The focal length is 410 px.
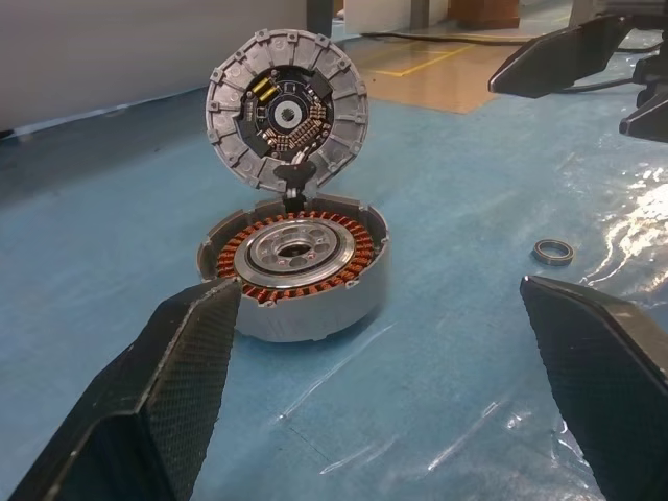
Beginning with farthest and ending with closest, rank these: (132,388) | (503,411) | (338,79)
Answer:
(338,79)
(503,411)
(132,388)

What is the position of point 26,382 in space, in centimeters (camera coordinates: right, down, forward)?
(-14.2, 5.9, 18.5)

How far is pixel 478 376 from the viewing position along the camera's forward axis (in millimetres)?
164

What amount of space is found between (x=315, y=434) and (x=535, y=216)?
0.191m

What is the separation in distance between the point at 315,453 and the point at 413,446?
0.035 meters

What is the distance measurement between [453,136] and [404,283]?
21.4 cm

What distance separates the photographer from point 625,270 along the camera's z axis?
0.682 feet

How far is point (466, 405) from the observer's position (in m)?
0.154

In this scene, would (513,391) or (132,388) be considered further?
(513,391)

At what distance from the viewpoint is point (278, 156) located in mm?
239

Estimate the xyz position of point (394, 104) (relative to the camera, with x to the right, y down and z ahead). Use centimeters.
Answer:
(6.5, -17.0, 46.7)

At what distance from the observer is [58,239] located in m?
0.286

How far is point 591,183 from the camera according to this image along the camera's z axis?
0.286 m

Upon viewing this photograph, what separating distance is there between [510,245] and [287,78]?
0.158m

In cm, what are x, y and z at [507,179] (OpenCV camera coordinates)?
(12.5, -5.5, 30.0)

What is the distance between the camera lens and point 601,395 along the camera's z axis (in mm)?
73

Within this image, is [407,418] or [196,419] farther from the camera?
[407,418]

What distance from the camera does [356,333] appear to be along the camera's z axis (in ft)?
0.622

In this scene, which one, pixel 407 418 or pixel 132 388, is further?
pixel 407 418

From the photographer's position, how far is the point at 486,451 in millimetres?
140

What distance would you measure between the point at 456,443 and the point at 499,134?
11.99 inches

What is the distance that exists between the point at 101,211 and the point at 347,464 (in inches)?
10.87

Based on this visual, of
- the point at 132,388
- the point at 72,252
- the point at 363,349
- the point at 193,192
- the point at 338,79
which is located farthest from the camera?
the point at 193,192
